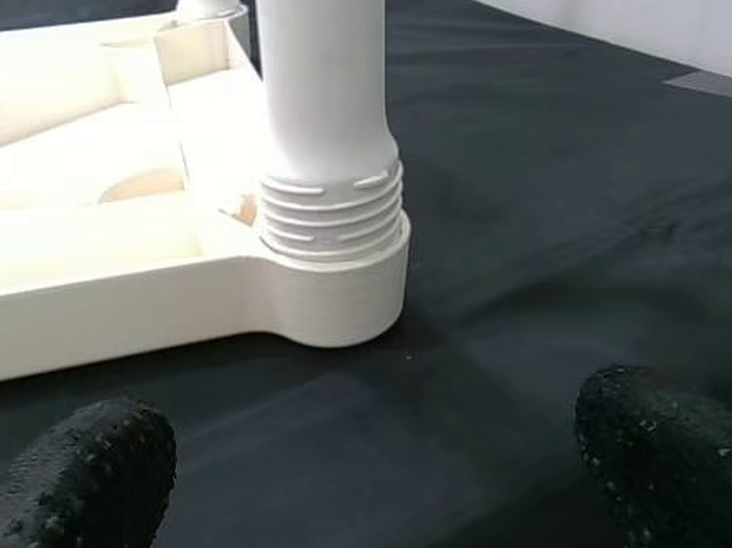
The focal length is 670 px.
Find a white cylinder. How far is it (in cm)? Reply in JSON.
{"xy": [333, 167], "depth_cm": 21.4}
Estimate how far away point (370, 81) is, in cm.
20.6
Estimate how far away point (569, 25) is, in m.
0.569
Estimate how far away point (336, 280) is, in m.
0.241
